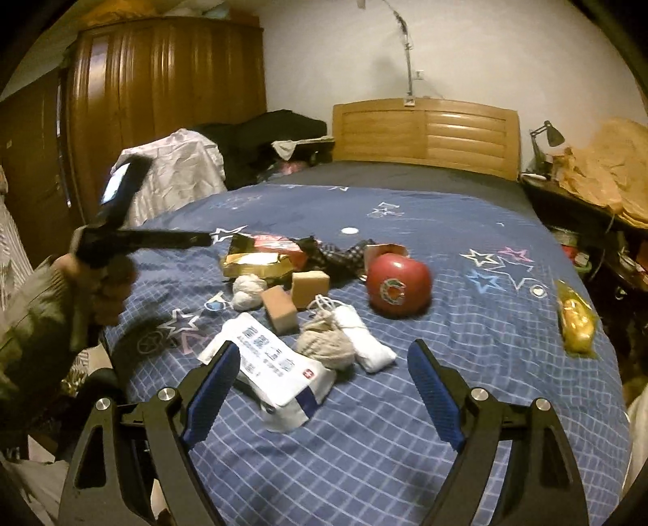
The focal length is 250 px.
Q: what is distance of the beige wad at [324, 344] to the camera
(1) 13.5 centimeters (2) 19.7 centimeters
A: (2) 19.7 centimeters
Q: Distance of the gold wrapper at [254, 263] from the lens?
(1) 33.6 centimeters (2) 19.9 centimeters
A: (1) 33.6 centimeters
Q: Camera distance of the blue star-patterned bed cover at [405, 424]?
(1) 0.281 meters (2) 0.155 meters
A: (2) 0.155 meters
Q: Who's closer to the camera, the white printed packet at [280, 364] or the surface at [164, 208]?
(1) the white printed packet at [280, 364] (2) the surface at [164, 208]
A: (1) the white printed packet at [280, 364]
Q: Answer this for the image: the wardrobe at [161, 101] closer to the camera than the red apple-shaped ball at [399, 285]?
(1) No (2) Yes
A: (1) No
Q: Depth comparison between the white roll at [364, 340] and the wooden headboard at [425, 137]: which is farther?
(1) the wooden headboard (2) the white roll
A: (1) the wooden headboard
